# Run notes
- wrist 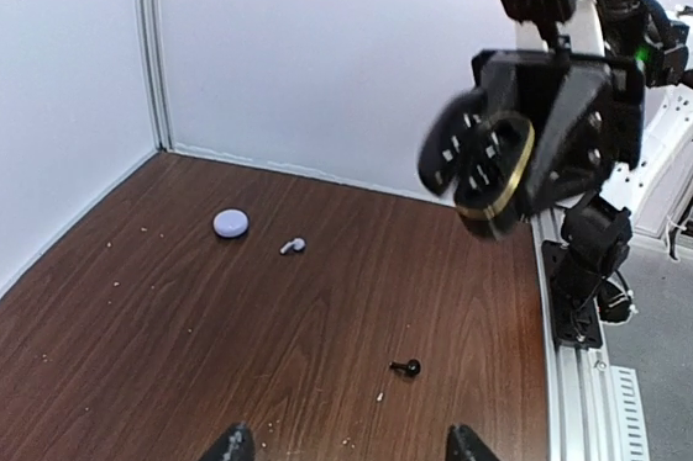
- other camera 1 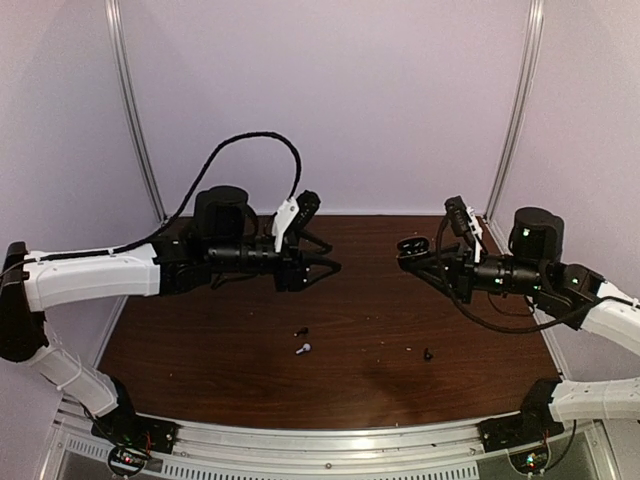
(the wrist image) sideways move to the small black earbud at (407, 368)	Right by 6 cm.
